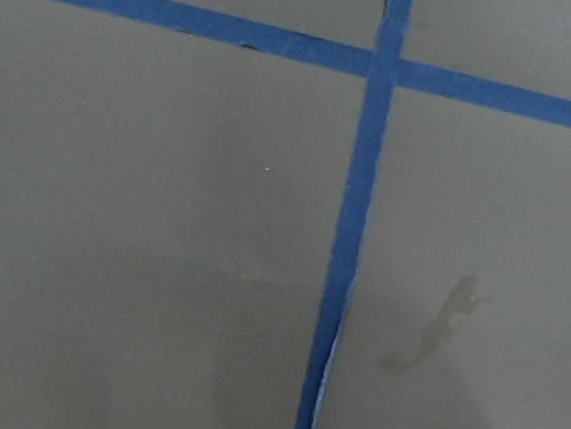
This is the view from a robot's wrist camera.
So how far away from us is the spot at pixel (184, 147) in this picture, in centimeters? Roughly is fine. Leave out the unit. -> 22
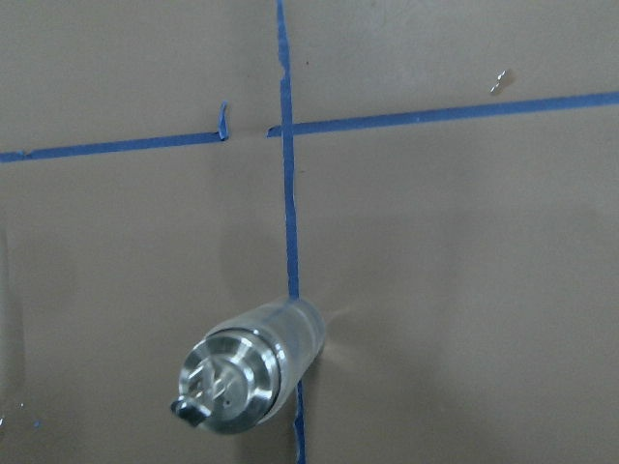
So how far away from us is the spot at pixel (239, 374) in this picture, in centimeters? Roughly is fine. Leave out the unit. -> 23
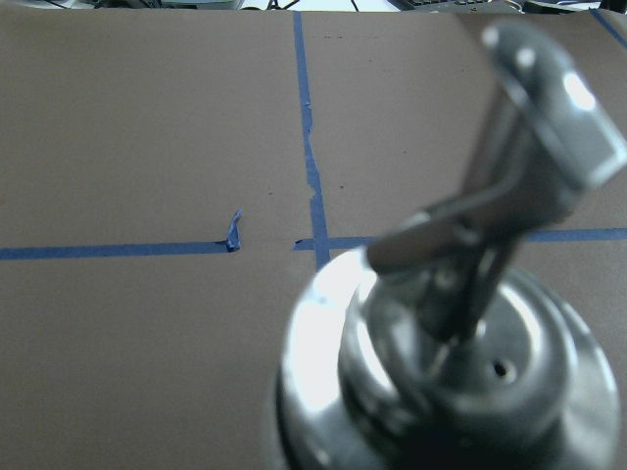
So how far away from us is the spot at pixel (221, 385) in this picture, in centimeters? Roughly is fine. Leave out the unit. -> 24
